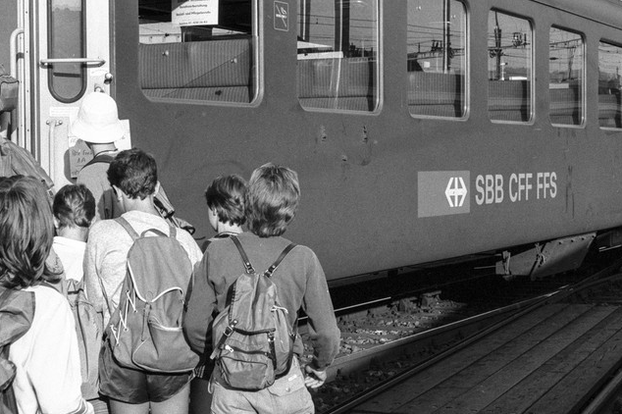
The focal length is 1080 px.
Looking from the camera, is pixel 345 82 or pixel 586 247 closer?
pixel 345 82

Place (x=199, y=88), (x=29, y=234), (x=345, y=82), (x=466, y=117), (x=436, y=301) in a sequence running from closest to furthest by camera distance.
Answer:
1. (x=29, y=234)
2. (x=199, y=88)
3. (x=345, y=82)
4. (x=466, y=117)
5. (x=436, y=301)

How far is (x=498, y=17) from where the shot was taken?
8420 millimetres

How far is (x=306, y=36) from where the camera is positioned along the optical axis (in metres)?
6.34

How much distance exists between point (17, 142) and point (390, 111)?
272 centimetres

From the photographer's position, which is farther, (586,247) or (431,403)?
(586,247)

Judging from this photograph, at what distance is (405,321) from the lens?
28.7 ft

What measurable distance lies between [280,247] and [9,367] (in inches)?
51.0

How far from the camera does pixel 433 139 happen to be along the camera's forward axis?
24.8 ft

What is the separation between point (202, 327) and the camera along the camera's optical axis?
3.50m

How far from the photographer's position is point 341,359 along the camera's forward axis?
6.70 metres

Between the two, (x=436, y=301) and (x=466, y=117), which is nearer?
(x=466, y=117)

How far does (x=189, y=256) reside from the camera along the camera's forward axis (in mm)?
3744

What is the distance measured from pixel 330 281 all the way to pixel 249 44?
6.18 feet

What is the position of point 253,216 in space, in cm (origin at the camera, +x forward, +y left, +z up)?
(350, 19, -3)

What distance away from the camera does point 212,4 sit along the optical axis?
225 inches

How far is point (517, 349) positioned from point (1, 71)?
4.04 m

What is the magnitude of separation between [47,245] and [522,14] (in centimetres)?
678

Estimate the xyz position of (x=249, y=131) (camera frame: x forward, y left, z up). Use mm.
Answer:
(5881, 334, 409)

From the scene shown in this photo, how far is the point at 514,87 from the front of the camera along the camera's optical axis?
28.6ft

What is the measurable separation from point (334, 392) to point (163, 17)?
2.34 m

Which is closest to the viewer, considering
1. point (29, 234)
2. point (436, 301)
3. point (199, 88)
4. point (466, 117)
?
point (29, 234)

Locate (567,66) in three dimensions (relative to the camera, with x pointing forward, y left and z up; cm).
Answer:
(954, -225, 123)
